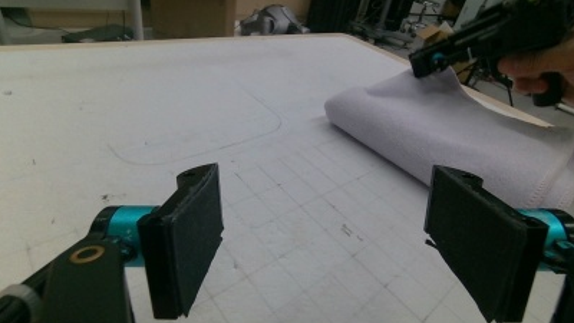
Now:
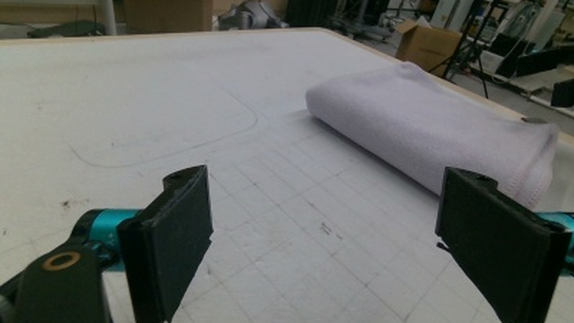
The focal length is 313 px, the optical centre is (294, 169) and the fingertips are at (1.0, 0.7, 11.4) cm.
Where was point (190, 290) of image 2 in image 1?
[217, 282]
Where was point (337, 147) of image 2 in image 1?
[357, 152]
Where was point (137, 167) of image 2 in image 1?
[168, 165]
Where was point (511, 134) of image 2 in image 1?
[534, 143]
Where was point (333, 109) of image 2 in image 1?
[351, 117]
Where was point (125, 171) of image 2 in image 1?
[158, 169]
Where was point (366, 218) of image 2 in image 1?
[386, 222]
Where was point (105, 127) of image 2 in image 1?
[139, 126]
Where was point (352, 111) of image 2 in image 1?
[372, 117]
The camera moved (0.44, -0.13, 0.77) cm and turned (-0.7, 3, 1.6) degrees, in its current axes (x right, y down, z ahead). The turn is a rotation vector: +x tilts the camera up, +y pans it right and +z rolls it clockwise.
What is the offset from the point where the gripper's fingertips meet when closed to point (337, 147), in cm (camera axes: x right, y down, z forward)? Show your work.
Match in image 1: (357, 152)
Lens distortion: small
Corrected for the turn = (357, 152) rotated by (0.7, -3, -1.6) degrees = (340, 147)
Disparity in x = 340 − 337 = 3 px, too small to triangulate
Depth by eye ≈ 27.2 cm
Right of the camera = (x − centre x) × depth ÷ focal length = (337 − 294) × 27.2 ÷ 313 = 3.7 cm
Down from the camera = (y − centre y) × depth ÷ focal length = (147 − 169) × 27.2 ÷ 313 = -1.9 cm
Offset = (right, down, depth) − fingertips = (3.7, -1.9, 27.2) − (1.0, 0.7, 11.4) = (2.7, -2.6, 15.8) cm
Is that point where the fingertips would close? no
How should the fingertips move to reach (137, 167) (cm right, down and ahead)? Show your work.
Match in image 1: (168, 165)
Lens distortion: small, but the parallax is too slight for a reliable depth
Depth by eye ≈ 20.2 cm
Right of the camera = (x − centre x) × depth ÷ focal length = (137 − 294) × 20.2 ÷ 313 = -10.1 cm
Down from the camera = (y − centre y) × depth ÷ focal length = (167 − 169) × 20.2 ÷ 313 = -0.1 cm
Offset = (right, down, depth) − fingertips = (-10.1, -0.1, 20.2) − (1.0, 0.7, 11.4) = (-11.1, -0.8, 8.8) cm
Is that point where the fingertips would close? no
